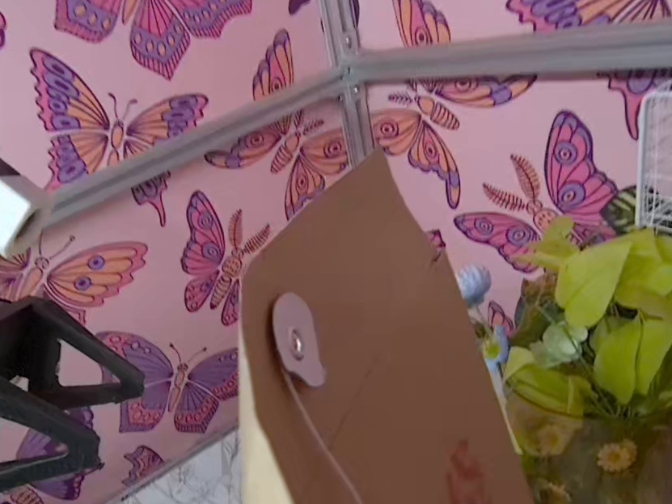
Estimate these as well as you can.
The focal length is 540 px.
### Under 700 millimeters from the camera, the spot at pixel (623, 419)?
Yep

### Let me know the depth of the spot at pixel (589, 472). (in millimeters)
522 millimeters

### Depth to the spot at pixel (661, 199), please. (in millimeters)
590 millimeters

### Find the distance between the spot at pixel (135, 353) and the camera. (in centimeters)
77.4 centimeters

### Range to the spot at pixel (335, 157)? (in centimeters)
91.3 centimeters

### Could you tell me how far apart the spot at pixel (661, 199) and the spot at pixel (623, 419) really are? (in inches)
8.1 inches

